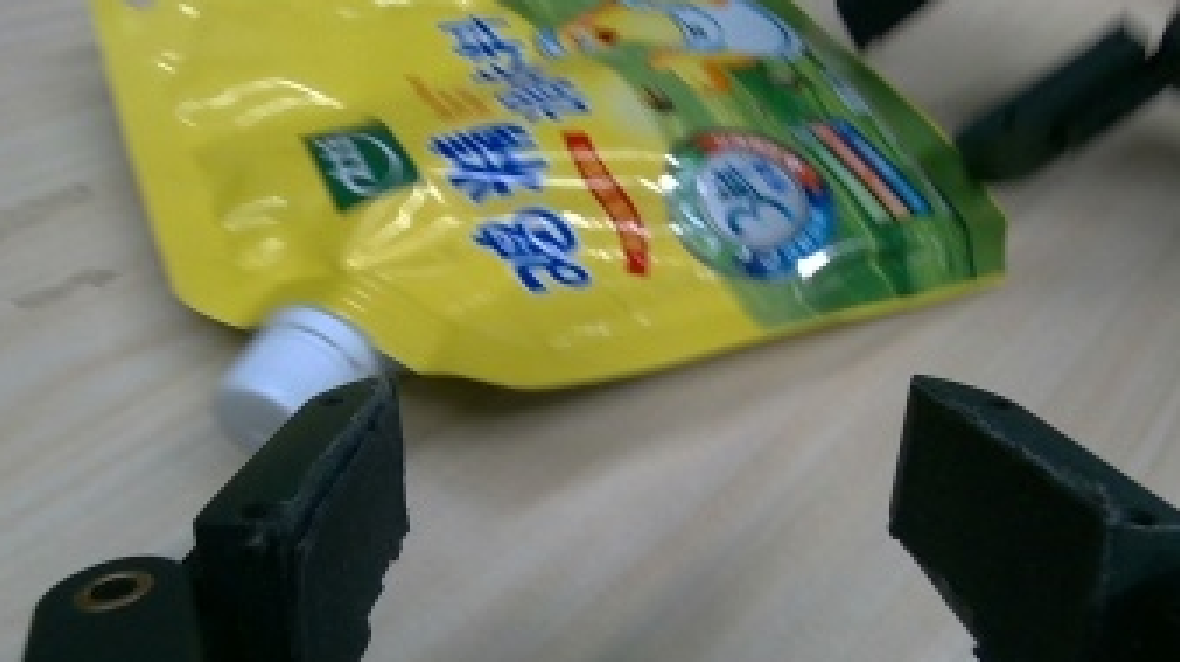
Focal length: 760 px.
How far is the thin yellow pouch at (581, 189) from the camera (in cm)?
18.7
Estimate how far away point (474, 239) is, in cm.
15.9
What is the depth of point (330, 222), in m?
0.15
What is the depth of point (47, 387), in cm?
14.7
